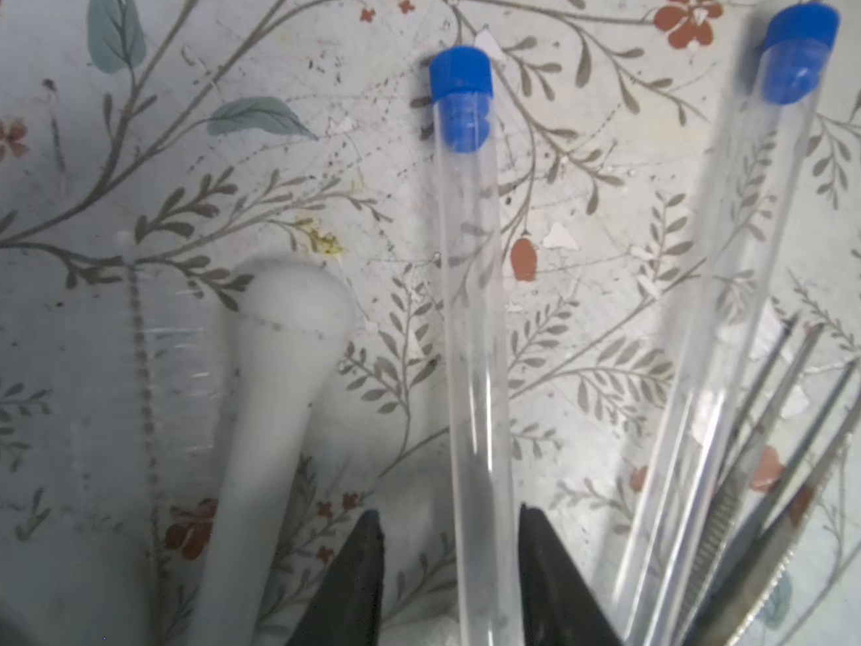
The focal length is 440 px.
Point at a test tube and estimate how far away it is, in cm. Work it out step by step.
Pixel: (490, 620)
Opposite edges: (446, 363), (506, 360)
Apparent span = √((506 − 446)² + (363 − 360)²) = 60 px
True span ≈ 1.5 cm
Depth = focal length × true span ÷ apparent span = 440 × 1.5 ÷ 60 = 11.0 cm
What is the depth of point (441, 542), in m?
0.111
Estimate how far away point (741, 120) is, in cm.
12.3
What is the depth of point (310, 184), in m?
0.115
